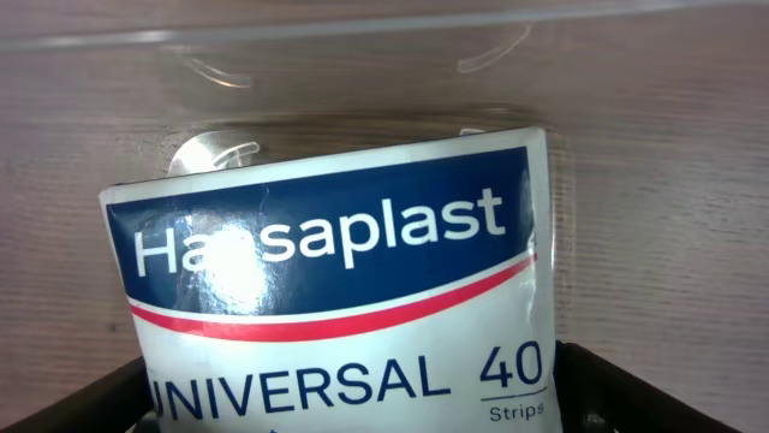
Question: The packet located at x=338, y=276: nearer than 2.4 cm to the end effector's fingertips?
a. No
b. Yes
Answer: a.

